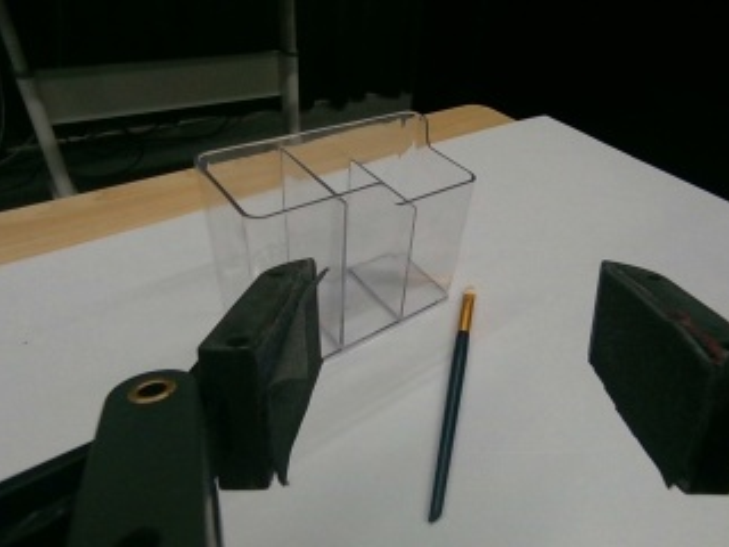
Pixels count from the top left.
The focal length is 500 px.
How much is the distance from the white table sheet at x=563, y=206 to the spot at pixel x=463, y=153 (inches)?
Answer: 4.5 inches
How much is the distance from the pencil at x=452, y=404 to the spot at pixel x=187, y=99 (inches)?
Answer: 63.6 inches
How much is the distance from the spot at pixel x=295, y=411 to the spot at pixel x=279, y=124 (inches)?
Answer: 85.2 inches
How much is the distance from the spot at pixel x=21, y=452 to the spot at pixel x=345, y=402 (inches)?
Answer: 5.5 inches
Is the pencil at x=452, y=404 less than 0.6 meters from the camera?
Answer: Yes
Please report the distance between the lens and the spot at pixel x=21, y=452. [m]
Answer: 0.222 meters
